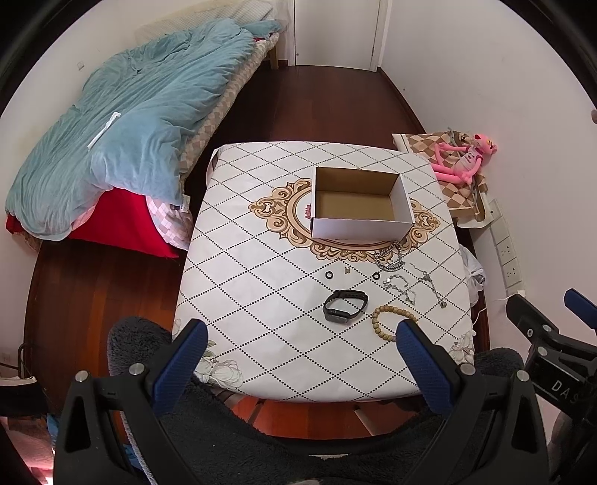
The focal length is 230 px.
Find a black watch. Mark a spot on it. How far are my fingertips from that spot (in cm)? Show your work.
Where the fingertips would meet: at (299, 313), depth ~ 13.1 cm
Black watch: at (334, 315), depth ~ 36.9 cm
Forward = object depth - fingertip depth = 36.9 - 13.1 = 23.8 cm
Right of the fingertips ~ 5.8 cm
Down from the fingertips ~ 6.8 cm
Straight-line distance = sqrt(forward**2 + right**2 + down**2) = sqrt(23.8**2 + 5.8**2 + 6.8**2) = 25.4 cm
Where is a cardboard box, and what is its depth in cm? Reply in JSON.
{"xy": [355, 204], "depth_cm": 46.2}
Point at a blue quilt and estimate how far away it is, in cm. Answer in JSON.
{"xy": [164, 84], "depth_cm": 56.1}
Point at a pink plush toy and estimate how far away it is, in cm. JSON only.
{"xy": [477, 152], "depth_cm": 66.3}
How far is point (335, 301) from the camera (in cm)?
38.0
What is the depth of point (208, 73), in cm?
59.3
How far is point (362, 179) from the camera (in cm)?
43.8
